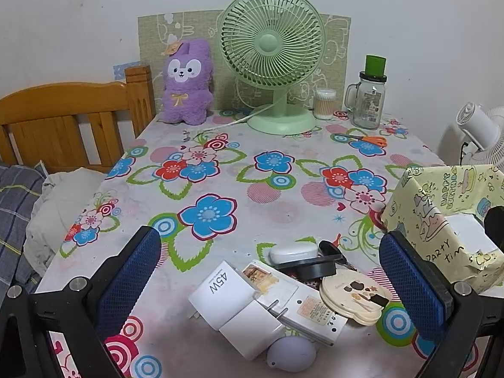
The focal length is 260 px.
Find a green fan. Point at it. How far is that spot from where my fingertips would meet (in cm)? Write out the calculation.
Where the fingertips would meet: pixel (268, 221), depth ~ 13.1 cm
Green fan: pixel (271, 31), depth ~ 45.7 cm
Ahead = object depth - fingertip depth = 45.7 - 13.1 = 32.6 cm
Right of the fingertips ~ 0.5 cm
Down from the fingertips ~ -26.4 cm
Total distance = sqrt(ahead**2 + right**2 + down**2) = sqrt(32.6**2 + 0.5**2 + (-26.4)**2) = 42.0 cm
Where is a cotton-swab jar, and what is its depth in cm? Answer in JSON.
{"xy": [326, 96], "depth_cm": 67.1}
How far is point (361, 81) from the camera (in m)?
0.62
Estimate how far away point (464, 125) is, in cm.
66.6
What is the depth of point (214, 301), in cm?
21.0
